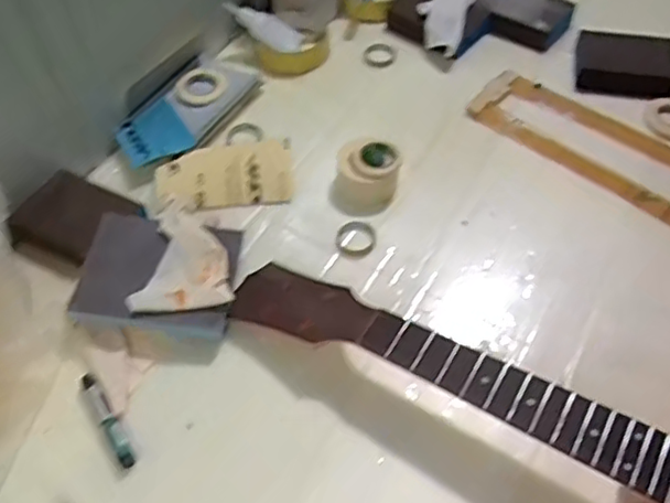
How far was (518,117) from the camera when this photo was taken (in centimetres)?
67.8

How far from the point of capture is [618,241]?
1.899 feet

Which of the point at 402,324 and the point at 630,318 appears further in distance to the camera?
the point at 630,318

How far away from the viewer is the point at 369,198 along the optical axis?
2.018 ft

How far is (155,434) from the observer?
1.617 ft

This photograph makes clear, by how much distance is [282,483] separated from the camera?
473 millimetres

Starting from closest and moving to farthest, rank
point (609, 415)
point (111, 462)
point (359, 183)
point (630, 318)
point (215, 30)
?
1. point (609, 415)
2. point (111, 462)
3. point (630, 318)
4. point (359, 183)
5. point (215, 30)

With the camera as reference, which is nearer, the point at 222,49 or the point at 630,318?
the point at 630,318

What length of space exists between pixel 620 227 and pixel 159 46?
518mm

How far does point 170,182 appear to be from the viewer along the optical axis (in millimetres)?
626

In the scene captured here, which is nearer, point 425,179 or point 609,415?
point 609,415

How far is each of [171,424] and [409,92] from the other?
0.408 m

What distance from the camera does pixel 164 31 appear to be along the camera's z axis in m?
0.747

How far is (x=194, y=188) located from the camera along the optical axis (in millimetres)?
623

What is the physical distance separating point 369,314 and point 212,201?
20.9cm

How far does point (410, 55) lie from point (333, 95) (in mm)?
97

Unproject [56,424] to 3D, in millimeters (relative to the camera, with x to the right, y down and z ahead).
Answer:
(-203, 126, 496)

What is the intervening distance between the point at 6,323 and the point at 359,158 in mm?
317

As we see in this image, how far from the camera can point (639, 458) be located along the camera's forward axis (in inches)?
16.25

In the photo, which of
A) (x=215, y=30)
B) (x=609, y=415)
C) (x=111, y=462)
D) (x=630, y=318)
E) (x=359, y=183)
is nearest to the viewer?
(x=609, y=415)

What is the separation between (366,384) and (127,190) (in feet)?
0.986

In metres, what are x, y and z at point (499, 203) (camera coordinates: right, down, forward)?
(0.145, -0.042, 0.600)

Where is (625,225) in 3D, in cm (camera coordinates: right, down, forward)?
(25.2, -2.2, 59.0)
